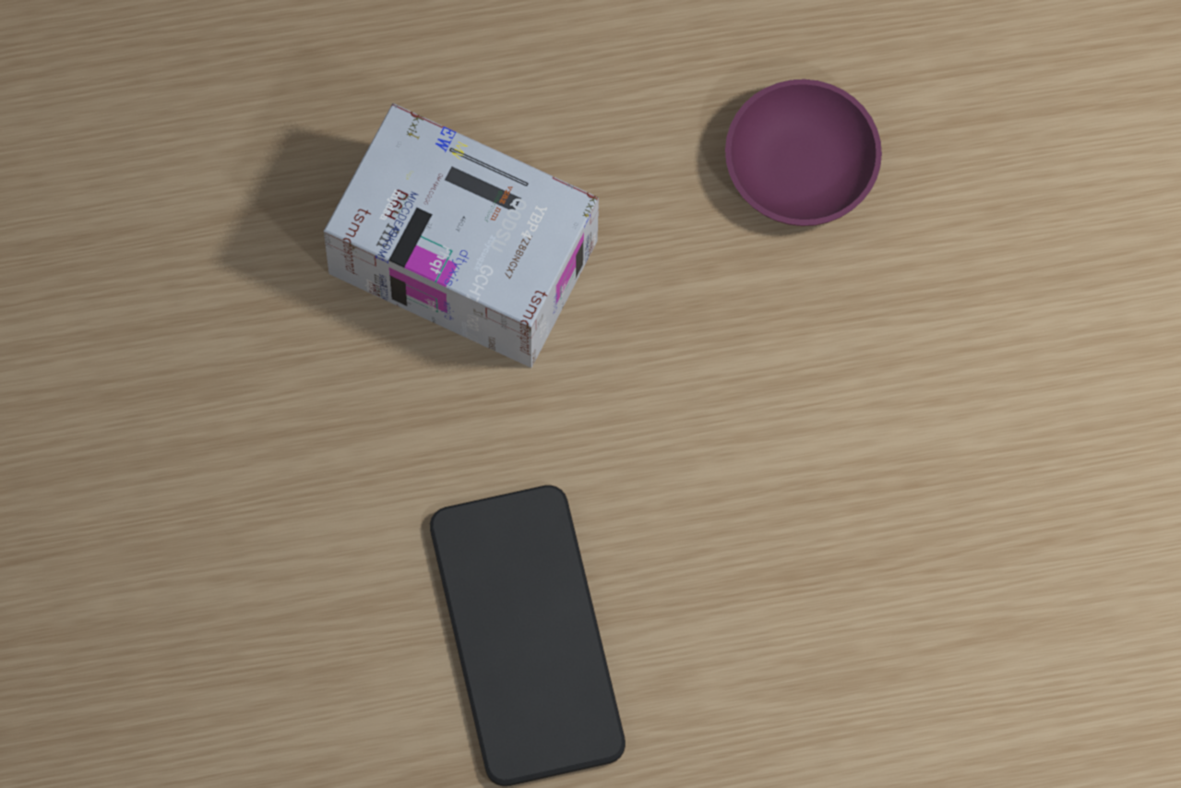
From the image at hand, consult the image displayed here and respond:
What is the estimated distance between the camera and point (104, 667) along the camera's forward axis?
2.476 m

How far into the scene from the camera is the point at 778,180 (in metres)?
2.559

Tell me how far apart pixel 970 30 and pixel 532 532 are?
365 millimetres

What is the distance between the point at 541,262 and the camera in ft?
8.129

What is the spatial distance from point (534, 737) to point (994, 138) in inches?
16.03

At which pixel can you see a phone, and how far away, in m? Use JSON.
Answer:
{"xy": [527, 636], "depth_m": 2.475}

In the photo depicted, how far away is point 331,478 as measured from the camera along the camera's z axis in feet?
8.233

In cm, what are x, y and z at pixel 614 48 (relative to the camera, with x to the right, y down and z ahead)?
(1.2, -18.3, 258.7)

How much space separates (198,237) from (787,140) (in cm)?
31.3

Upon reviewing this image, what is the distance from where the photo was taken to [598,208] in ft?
8.217

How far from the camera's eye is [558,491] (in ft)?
8.201

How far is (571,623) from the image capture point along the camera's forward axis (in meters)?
2.477

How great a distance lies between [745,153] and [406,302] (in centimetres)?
19.6

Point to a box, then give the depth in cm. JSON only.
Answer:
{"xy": [461, 234], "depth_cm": 248.2}

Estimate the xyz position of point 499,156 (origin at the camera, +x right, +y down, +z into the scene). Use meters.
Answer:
(-0.047, -0.122, 2.496)

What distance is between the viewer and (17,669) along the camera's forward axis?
2476 millimetres
